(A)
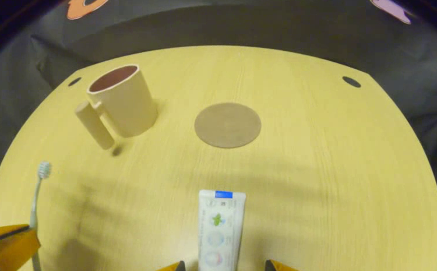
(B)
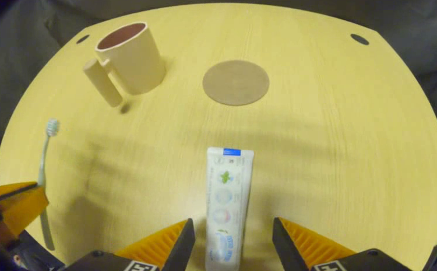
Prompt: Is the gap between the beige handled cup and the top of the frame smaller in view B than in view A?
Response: yes

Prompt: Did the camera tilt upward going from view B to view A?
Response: yes

